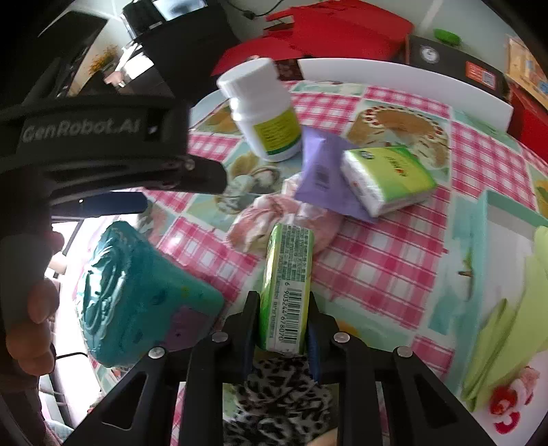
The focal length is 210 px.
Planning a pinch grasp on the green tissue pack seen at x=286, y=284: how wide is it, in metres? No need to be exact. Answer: 0.02 metres
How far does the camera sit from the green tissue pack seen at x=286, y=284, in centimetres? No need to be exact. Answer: 9 centimetres
